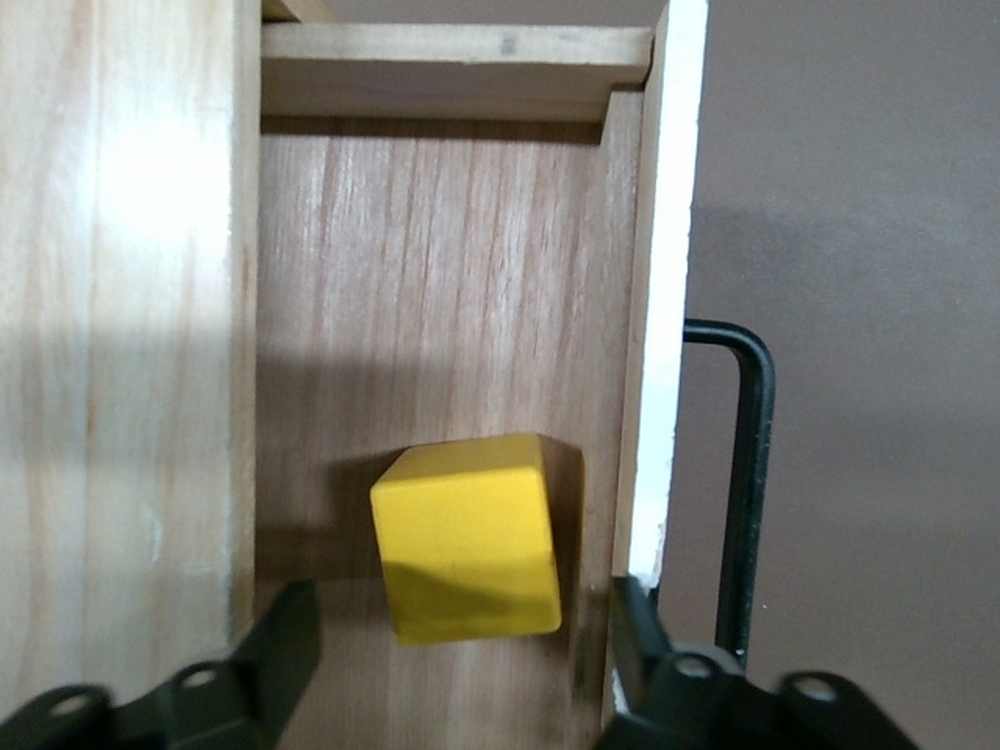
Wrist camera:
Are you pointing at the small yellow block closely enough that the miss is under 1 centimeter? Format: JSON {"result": false}
